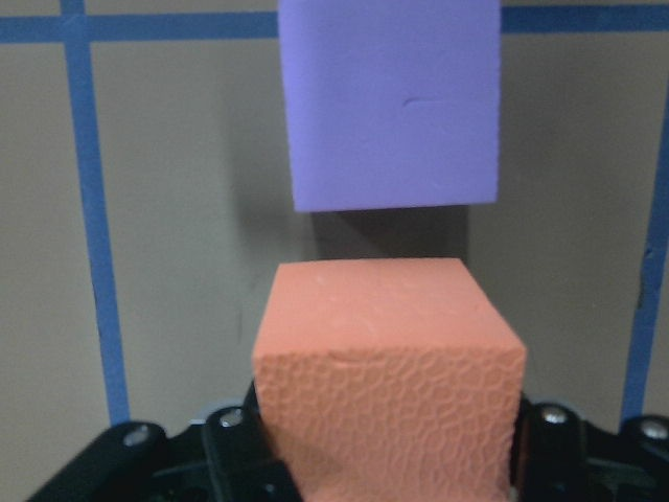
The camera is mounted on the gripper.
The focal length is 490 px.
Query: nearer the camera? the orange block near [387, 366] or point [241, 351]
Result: Looks like the orange block near [387, 366].
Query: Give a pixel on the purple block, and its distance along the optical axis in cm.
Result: [392, 105], 13.7 centimetres
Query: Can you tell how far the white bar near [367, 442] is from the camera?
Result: No white bar in view, so I can't say.
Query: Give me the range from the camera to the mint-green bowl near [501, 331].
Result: I'd need a view that shows the mint-green bowl, and this one doesn't.
